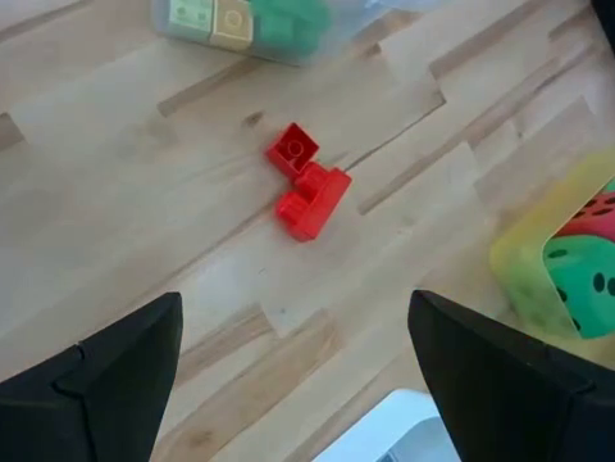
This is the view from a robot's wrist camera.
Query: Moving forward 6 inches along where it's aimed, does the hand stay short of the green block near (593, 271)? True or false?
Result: True
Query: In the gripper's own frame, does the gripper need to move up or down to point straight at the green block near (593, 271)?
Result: down
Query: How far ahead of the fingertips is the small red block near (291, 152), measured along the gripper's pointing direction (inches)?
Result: 10.2
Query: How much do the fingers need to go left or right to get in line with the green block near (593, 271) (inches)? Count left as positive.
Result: -11.7
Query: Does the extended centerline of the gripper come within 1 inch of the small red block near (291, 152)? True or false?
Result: True
